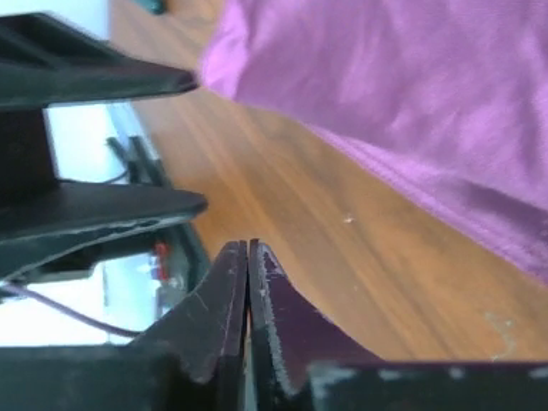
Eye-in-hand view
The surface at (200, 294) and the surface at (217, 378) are 0.058 m apart.
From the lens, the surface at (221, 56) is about 0.330 m away.
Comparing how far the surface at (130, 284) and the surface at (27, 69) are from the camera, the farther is the surface at (130, 284).
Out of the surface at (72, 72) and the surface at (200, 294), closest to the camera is the surface at (200, 294).
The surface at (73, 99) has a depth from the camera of 0.171 m.
